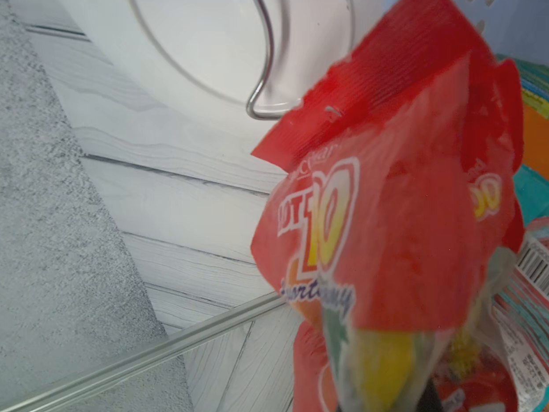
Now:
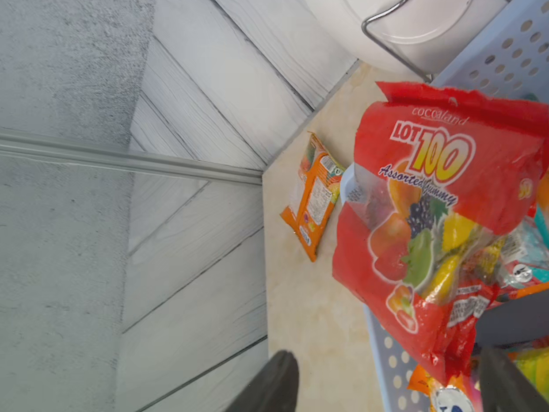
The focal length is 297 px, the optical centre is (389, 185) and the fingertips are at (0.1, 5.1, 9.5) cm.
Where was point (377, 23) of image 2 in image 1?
[268, 96]
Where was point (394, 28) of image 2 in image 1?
[293, 90]
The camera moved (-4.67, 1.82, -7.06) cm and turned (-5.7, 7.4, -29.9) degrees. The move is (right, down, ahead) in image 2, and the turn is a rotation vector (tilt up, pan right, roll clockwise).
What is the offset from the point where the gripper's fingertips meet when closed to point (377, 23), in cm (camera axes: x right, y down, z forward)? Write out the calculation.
Same point in image 1: (268, 96)
Lens distortion: small
Without the rotation = (268, 96) rotated by (5.7, -7.4, 29.9) degrees = (292, -6)
Shift in x = 292 - 377 = -85 px
Pixels from centre = 292 - 389 = -97 px
Depth = (focal length * move right - pixels from centre * move ahead) / shift = (297 * (-4.67) - (-97) * (-7.06)) / (-85) = (-1386.99 - 684.82) / (-85) = -2071.81 / (-85) = 24.4 cm
Right of the camera: about -0.9 cm
Down from the camera: about -12.4 cm
Offset = (right, down, depth) - fingertips = (-0.9, -12.4, 24.4) - (0.1, 5.1, 9.5) = (-1.0, -17.5, 14.9) cm
Would the fingertips close on that exact spot? no
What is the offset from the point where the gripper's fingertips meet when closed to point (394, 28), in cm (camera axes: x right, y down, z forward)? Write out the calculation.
Same point in image 1: (293, 90)
Lens distortion: small
Without the rotation = (293, 90) rotated by (5.7, -7.4, 29.9) degrees = (320, 4)
Shift in x = 320 - 394 = -74 px
Pixels from centre = 320 - 389 = -69 px
Depth = (focal length * move right - pixels from centre * move ahead) / shift = (297 * (-4.67) - (-69) * (-7.06)) / (-74) = (-1386.99 - 487.14) / (-74) = -1874.13 / (-74) = 25.3 cm
Right of the camera: about 0.5 cm
Down from the camera: about -12.6 cm
Offset = (right, down, depth) - fingertips = (0.5, -12.6, 25.3) - (0.1, 5.1, 9.5) = (0.4, -17.7, 15.8) cm
Would the fingertips close on that exact spot? no
